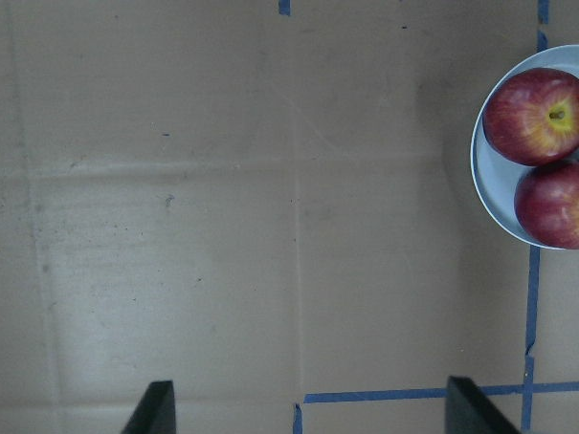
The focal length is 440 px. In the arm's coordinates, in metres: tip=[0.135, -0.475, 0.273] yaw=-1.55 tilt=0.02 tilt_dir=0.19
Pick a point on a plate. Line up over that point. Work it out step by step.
Plate: at (497, 176)
Where the gripper would land: (289, 267)
Offset right in the picture ~ 0.195 m
Offset up in the picture ~ 0.084 m
Picture right, in the arm's axes = (cos(yaw), sin(yaw)) = (cos(-1.55), sin(-1.55)) = (0.021, -1.000)
Picture up, in the arm's axes = (-sin(yaw), cos(yaw)) = (1.000, 0.021)
Move = offset right * picture right + offset up * picture up = 0.195 * (0.021, -1.000) + 0.084 * (1.000, 0.021) = (0.088, -0.193) m
New position = tip + move = (0.135, -0.475) + (0.088, -0.193) = (0.223, -0.668) m
Distance to move = sqrt(0.088**2 + (-0.193)**2) = 0.212 m
Lined up to begin with (within 0.02 m)? 0.212 >= 0.02, so no
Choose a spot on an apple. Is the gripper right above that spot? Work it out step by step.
Apple: at (531, 115)
Where the gripper would land: (289, 267)
Offset right in the picture ~ 0.191 m
Offset up in the picture ~ 0.129 m
Picture right, in the arm's axes = (cos(yaw), sin(yaw)) = (cos(-1.55), sin(-1.55)) = (0.021, -1.000)
Picture up, in the arm's axes = (-sin(yaw), cos(yaw)) = (1.000, 0.021)
Move = offset right * picture right + offset up * picture up = 0.191 * (0.021, -1.000) + 0.129 * (1.000, 0.021) = (0.133, -0.188) m
New position = tip + move = (0.135, -0.475) + (0.133, -0.188) = (0.268, -0.663) m
Distance to move = sqrt(0.133**2 + (-0.188)**2) = 0.230 m
Lined up (within 0.02 m)? 0.230 >= 0.02, so no
